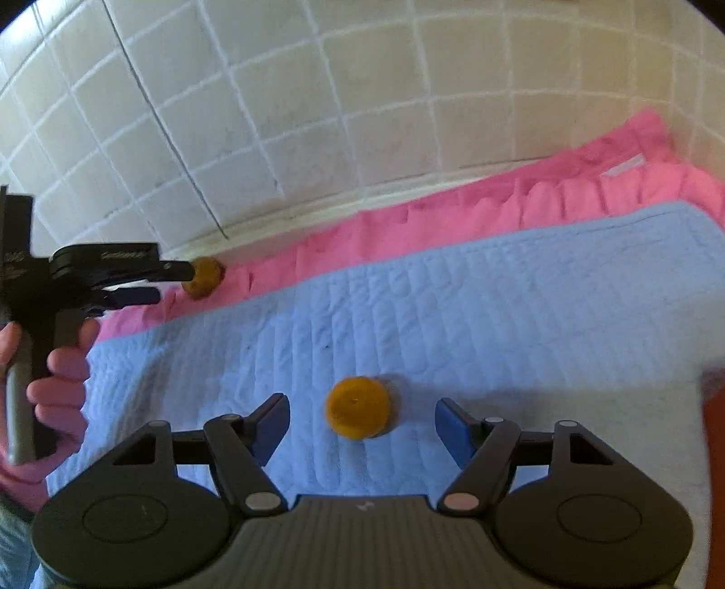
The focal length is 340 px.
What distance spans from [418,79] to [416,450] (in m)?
0.27

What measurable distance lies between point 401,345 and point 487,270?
0.292 feet

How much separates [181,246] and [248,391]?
207mm

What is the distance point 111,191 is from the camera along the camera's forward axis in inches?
10.45

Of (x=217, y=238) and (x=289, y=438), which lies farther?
(x=217, y=238)

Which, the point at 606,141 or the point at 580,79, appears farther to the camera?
the point at 606,141

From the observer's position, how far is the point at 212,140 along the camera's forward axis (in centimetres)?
24.8

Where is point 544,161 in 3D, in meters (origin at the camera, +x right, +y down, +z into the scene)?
(0.170, -0.151, 0.261)

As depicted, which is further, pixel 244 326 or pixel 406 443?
pixel 244 326

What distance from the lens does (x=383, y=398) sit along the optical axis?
19.0cm

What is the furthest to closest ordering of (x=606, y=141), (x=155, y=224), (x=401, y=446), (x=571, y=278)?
(x=155, y=224) > (x=606, y=141) > (x=571, y=278) > (x=401, y=446)

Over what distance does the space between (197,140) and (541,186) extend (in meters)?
0.31

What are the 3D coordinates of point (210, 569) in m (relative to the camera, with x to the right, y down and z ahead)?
(-0.023, 0.037, 0.037)

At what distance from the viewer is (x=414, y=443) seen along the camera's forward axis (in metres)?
0.18

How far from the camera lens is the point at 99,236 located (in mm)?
305

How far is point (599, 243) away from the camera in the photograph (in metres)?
0.23

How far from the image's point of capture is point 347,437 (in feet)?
0.65

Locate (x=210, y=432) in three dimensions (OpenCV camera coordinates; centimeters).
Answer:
(-4.2, 3.0, 8.4)

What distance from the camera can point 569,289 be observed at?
0.21 meters

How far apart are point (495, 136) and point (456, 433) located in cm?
26.8

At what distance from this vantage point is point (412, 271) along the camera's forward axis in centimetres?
26.0

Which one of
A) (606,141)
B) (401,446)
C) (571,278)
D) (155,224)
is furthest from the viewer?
(155,224)

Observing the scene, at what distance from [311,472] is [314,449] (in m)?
0.01
